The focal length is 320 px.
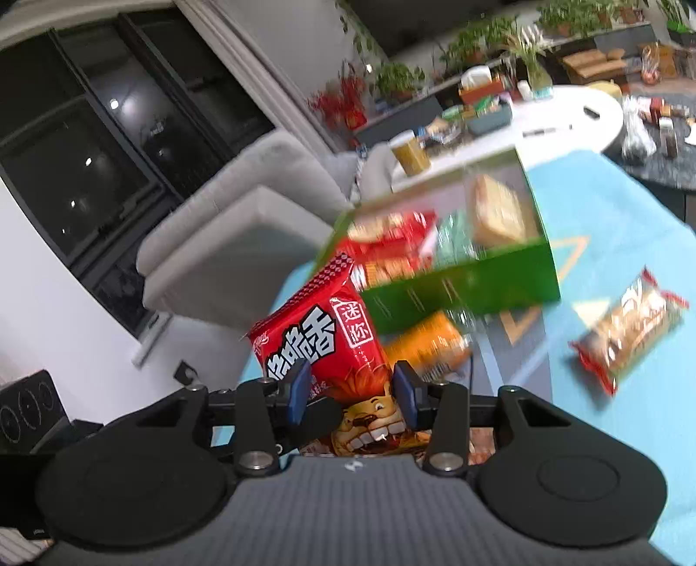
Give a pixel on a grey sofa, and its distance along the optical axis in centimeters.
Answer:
(226,227), 55.6 centimeters

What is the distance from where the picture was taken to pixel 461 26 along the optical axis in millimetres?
1620

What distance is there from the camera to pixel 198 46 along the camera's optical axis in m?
1.678

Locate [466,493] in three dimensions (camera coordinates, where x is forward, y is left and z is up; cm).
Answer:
(4.5, -2.0, -3.5)

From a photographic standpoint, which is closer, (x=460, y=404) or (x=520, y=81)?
(x=460, y=404)

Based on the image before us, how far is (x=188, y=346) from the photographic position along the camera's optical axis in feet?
3.798

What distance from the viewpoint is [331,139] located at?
233.3cm

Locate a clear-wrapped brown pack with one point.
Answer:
(631,327)

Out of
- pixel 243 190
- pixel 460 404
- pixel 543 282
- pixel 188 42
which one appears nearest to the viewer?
pixel 460 404

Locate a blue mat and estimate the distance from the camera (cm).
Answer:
(609, 209), 25.9 cm

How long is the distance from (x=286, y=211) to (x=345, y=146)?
207.0 centimetres

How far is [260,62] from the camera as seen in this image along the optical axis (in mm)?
1922

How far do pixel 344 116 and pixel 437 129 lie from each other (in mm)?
1469

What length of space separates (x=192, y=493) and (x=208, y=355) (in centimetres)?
133.6

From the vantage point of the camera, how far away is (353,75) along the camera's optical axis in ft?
6.571

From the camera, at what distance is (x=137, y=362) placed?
0.933 meters

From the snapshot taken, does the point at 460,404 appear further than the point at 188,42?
No

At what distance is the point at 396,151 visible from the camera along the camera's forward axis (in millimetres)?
857

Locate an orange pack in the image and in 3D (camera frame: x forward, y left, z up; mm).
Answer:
(429, 344), at (252, -62, -44)

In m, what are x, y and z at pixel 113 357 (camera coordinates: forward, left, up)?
(0.874, 0.815, -0.234)

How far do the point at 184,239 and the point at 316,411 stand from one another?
67.8cm
